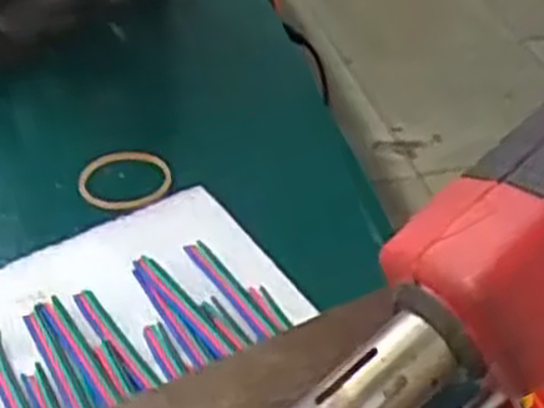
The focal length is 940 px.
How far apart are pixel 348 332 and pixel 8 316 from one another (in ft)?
0.340

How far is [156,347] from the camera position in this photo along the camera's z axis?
0.884 ft

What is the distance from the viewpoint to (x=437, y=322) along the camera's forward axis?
5.66 inches

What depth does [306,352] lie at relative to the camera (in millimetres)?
236

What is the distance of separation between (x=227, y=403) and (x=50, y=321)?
74mm

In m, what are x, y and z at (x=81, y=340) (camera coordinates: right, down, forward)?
(-0.053, 0.038, 0.267)

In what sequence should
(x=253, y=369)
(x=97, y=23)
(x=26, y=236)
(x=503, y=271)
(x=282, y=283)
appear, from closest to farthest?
(x=503, y=271)
(x=253, y=369)
(x=282, y=283)
(x=26, y=236)
(x=97, y=23)

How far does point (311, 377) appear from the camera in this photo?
0.760 ft

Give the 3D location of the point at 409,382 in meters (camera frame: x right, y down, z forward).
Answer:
(0.021, 0.027, 0.144)

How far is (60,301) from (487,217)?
6.52 inches

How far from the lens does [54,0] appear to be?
0.437m

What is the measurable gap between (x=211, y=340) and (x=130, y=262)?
0.041m

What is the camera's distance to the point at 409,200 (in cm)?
159.2

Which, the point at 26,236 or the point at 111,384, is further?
the point at 26,236

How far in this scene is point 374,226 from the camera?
62.6 centimetres

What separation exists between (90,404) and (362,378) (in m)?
0.130

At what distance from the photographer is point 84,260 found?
0.299 m

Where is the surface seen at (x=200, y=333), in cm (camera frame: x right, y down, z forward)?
(-2.1, 3.7, 27.2)

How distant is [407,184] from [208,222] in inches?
51.76

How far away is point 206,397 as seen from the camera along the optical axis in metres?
0.226

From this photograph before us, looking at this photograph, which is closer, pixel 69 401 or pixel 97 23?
pixel 69 401

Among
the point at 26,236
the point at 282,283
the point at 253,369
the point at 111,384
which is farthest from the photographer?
the point at 26,236

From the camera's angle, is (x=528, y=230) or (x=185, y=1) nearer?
(x=528, y=230)
